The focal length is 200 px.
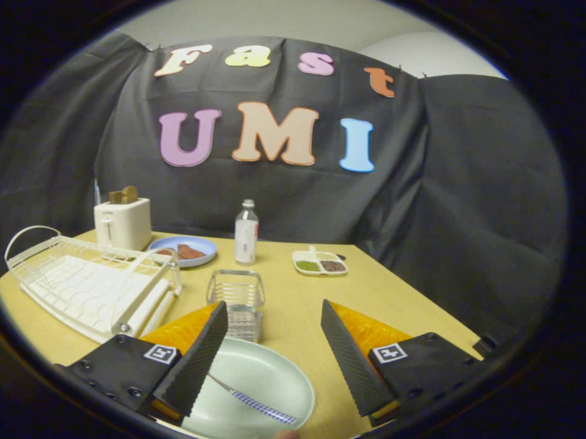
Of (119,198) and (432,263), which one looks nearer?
(119,198)

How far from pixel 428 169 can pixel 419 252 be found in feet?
1.673

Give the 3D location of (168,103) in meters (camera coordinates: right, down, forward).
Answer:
(-0.587, -0.666, 0.666)

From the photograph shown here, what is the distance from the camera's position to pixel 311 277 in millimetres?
520

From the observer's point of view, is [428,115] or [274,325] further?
[428,115]

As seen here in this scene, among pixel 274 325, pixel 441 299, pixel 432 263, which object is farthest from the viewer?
pixel 432 263

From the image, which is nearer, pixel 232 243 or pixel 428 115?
pixel 232 243

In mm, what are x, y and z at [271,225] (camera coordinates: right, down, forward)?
(-99, 30, 915)

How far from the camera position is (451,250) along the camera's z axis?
0.693 m

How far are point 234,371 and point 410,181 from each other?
1136mm

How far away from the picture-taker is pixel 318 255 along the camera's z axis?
64.8 centimetres

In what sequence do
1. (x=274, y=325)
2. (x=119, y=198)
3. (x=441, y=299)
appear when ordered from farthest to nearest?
(x=441, y=299), (x=119, y=198), (x=274, y=325)

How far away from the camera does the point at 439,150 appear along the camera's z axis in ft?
2.606

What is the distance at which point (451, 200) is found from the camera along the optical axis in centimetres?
73.2

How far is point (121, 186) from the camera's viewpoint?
72.3 centimetres

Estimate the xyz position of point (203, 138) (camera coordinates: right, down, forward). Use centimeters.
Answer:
(-38.8, -41.7, 75.3)

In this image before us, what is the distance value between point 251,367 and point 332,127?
1.017 m

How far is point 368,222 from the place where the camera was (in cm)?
95.2

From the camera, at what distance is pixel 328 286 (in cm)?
47.3

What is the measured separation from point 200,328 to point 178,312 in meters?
0.265

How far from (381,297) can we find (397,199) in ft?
2.324

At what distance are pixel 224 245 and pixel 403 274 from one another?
930 millimetres

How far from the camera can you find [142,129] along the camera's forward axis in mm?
673
